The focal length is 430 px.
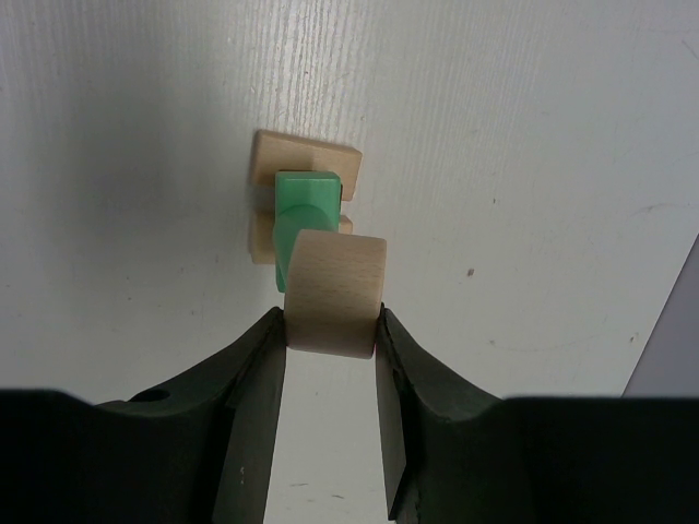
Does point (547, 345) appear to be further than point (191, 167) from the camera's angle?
Yes

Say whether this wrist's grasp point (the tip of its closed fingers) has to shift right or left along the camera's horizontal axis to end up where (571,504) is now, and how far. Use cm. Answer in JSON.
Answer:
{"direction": "right", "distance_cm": 2.2}

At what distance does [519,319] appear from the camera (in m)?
0.353

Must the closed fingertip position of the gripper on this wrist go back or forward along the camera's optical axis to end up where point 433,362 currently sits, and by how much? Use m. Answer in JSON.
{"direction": "back", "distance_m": 0.055}

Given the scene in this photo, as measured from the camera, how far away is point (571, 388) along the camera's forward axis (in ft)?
1.339

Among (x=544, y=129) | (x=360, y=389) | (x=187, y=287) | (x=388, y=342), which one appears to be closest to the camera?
(x=388, y=342)

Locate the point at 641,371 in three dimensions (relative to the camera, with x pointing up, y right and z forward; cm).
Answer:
(-10.2, 28.9, 41.9)

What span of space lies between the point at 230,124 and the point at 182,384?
18.9 cm

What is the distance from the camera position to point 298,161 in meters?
0.240

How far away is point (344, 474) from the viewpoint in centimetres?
37.3

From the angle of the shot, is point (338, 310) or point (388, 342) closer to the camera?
point (388, 342)

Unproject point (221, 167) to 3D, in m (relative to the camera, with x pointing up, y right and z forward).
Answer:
(0.058, -0.073, 0.244)

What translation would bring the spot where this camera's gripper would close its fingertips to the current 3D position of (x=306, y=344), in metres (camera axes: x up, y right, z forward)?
(-0.009, -0.008, -0.005)

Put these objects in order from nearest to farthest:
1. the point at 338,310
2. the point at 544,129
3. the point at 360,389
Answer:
the point at 338,310, the point at 544,129, the point at 360,389

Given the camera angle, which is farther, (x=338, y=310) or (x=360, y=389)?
(x=360, y=389)

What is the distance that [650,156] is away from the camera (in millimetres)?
320

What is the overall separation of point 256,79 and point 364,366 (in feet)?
0.699

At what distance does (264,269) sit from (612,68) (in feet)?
0.873

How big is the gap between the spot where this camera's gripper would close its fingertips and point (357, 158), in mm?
128

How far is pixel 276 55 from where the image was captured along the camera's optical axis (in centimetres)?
22.8

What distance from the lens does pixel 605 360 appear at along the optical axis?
0.404m

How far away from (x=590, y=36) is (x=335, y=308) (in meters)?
0.260

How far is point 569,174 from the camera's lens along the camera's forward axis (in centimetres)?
30.7

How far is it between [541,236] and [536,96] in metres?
0.102

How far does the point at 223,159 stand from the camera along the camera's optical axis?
242 mm

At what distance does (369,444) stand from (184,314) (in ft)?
0.645

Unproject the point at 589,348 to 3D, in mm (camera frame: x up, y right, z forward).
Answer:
(-74, 221, 391)
